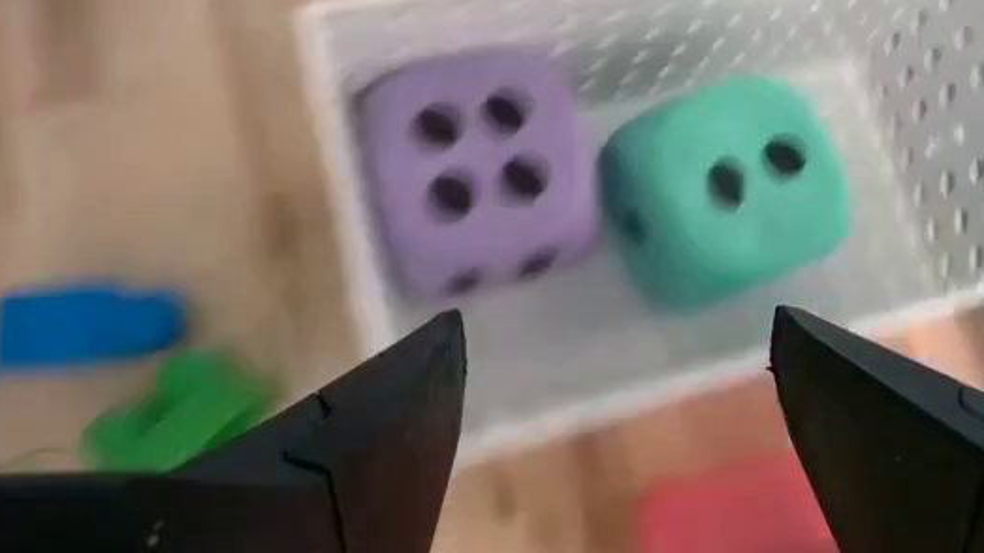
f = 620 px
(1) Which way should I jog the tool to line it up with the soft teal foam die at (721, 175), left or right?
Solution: Right
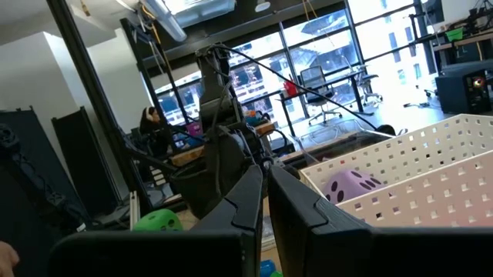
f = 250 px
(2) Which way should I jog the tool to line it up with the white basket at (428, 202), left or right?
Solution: Right
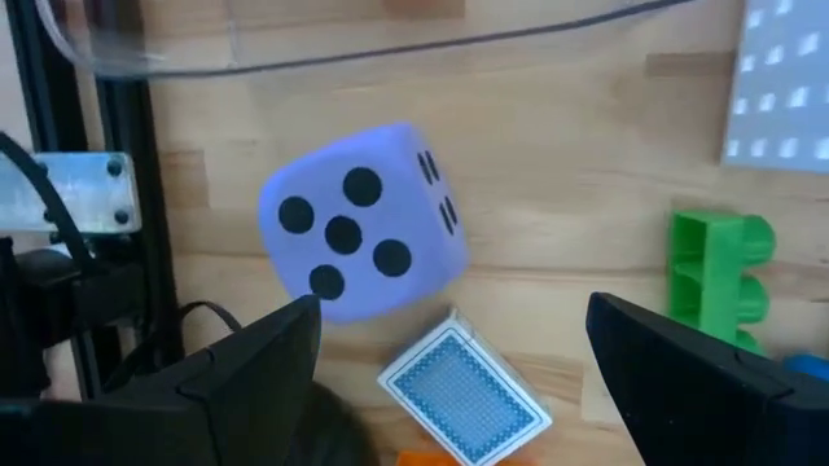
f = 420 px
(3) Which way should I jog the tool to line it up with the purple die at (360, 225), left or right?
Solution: Left
